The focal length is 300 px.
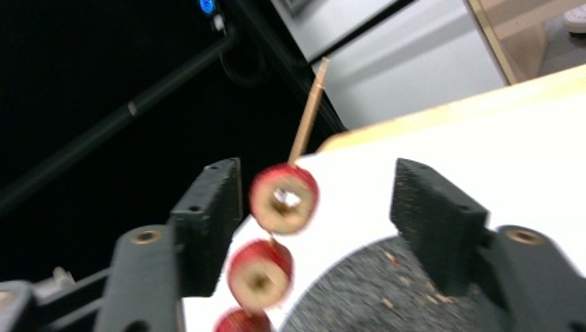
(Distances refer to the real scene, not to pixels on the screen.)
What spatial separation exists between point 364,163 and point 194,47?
1.227 metres

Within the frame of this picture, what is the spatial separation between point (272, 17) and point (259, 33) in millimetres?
123

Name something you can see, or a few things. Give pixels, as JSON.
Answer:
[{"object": "stick", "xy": [310, 109]}, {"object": "top red fruit", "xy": [284, 198]}]

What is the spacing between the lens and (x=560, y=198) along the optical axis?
217 mm

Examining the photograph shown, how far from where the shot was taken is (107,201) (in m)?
1.175

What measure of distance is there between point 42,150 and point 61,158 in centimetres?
6.9

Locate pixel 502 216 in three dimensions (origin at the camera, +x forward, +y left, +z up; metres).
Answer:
(0.237, -0.167, -0.041)

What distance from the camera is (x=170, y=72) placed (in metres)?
1.332

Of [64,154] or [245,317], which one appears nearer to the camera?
[245,317]

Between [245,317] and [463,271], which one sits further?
[245,317]

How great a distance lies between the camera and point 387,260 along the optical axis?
256 millimetres

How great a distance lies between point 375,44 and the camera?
1.524 metres

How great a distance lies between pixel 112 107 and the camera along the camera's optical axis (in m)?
1.192

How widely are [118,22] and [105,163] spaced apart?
0.582 meters

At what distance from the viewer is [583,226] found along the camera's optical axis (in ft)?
0.631

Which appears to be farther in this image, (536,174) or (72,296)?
(536,174)

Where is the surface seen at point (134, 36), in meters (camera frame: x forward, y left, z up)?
(1.258, 0.665, 0.544)

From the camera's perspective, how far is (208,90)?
143.1 cm
